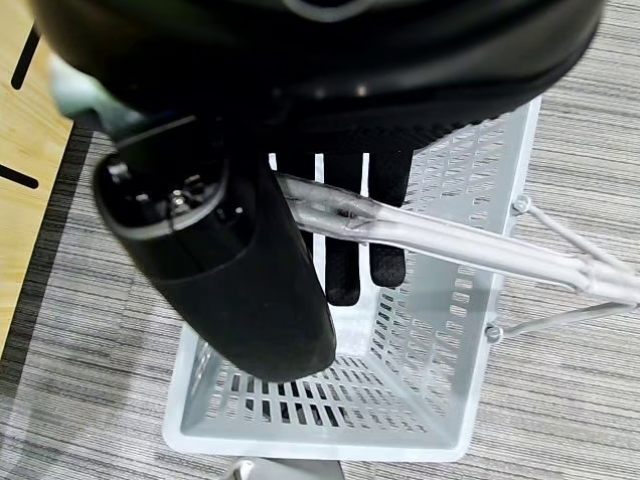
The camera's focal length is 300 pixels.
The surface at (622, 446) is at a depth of 468 mm.
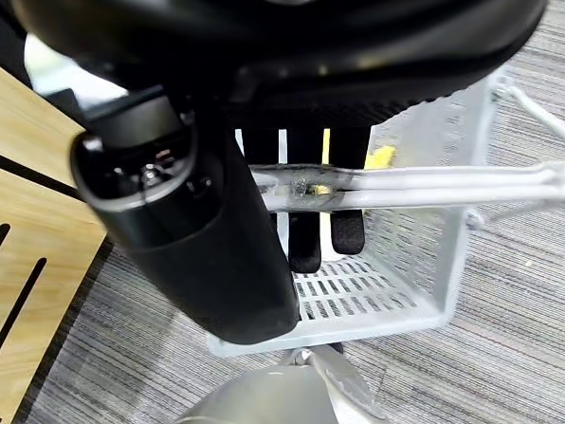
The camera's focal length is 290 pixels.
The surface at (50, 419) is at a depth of 603 mm.
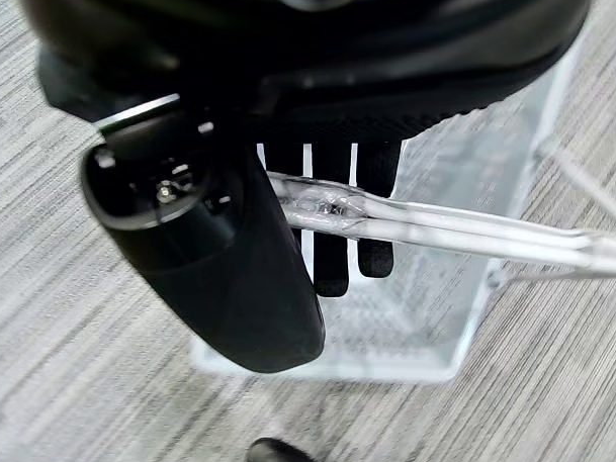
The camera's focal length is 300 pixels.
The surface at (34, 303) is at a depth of 618 mm.
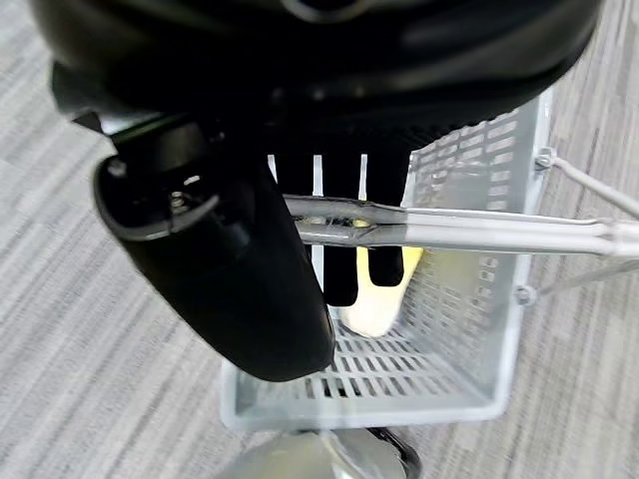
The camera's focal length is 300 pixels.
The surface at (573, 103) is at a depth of 817 mm.
